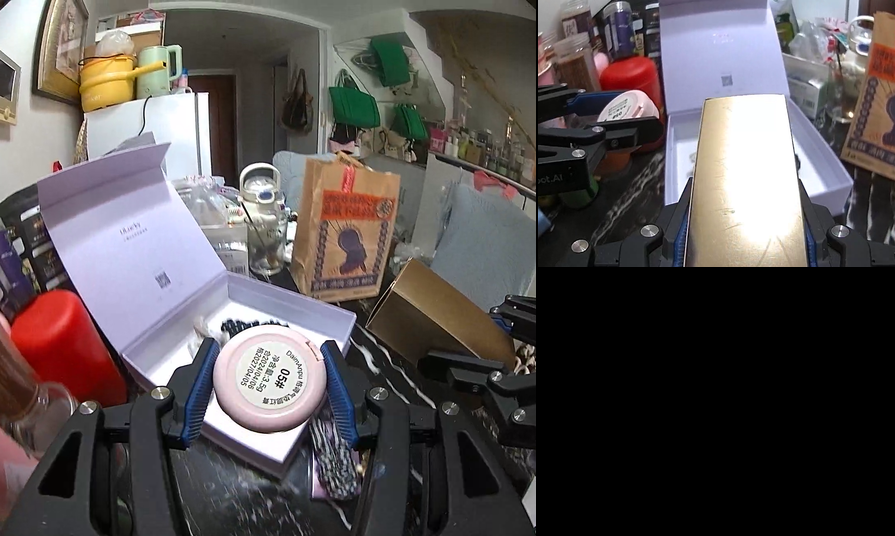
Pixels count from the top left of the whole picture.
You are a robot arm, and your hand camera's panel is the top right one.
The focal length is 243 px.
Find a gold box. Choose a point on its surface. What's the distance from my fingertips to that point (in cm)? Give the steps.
Where the fingertips would meet: at (747, 187), depth ≈ 12.9 cm
Gold box: at (746, 193), depth ≈ 9.5 cm
Forward = object depth − fingertip depth = 9.5 − 12.9 = -3.4 cm
Right of the fingertips ≈ -0.1 cm
Down from the fingertips ≈ -0.7 cm
Distance = √(forward² + right² + down²) = √((-3.4)² + (-0.1)² + (-0.7)²) = 3.5 cm
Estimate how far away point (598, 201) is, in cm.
31.2
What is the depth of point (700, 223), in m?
0.086
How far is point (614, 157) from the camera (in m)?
0.337
